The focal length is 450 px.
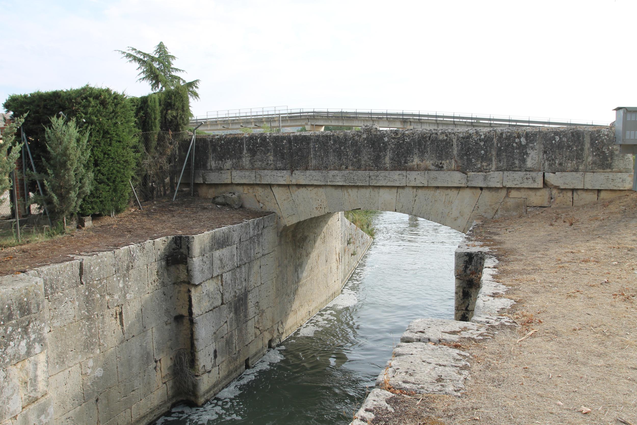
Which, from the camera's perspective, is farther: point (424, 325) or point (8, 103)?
point (8, 103)

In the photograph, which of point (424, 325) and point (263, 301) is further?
point (263, 301)

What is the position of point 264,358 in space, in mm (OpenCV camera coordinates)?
(-1040, 2817, 8773)

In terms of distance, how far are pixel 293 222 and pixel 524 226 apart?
14.3 feet

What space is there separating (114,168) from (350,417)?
5.87 meters

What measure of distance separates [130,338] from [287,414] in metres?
2.64

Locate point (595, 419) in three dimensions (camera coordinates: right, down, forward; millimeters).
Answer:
(1358, 1012, 2227)

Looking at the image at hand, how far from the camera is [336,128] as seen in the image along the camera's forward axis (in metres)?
36.7

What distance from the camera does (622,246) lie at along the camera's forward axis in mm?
5070

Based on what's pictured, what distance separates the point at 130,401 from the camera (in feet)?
19.7

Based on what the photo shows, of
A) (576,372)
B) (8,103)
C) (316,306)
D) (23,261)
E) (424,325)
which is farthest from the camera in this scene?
(316,306)

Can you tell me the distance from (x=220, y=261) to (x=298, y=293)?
134 inches

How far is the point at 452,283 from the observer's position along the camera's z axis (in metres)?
13.4

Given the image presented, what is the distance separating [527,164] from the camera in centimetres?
752

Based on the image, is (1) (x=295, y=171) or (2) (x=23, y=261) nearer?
(2) (x=23, y=261)

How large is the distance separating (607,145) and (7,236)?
364 inches

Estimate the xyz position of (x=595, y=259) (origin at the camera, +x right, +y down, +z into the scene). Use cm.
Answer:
(291, 50, 478)

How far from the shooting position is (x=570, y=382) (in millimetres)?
2588

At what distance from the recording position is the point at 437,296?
40.0 feet

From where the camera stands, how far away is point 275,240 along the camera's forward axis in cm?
932

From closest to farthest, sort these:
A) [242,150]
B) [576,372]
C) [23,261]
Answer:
[576,372] < [23,261] < [242,150]

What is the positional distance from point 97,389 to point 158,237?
2196 mm

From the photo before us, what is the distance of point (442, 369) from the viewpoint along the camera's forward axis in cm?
279
